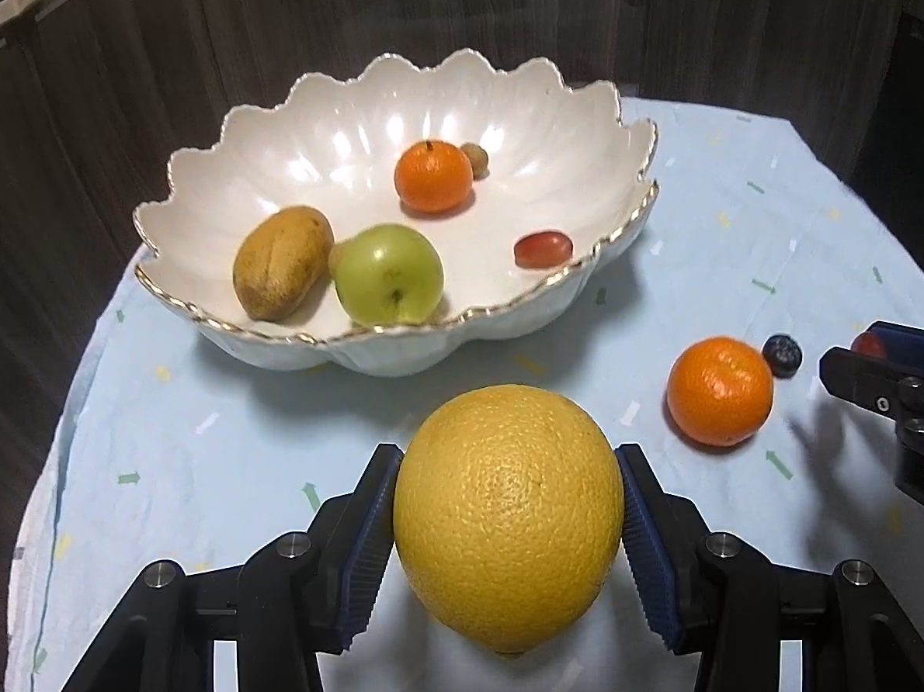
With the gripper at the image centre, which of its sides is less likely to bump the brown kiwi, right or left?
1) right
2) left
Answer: 1)
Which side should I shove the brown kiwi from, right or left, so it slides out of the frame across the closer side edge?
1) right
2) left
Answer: 1)
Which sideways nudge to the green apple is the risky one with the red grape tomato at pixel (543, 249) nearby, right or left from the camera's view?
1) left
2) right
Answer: 2)
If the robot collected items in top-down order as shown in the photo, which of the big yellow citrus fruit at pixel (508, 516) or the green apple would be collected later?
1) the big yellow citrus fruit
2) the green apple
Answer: 1)
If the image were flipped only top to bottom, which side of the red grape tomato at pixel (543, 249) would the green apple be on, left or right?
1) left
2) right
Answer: 1)
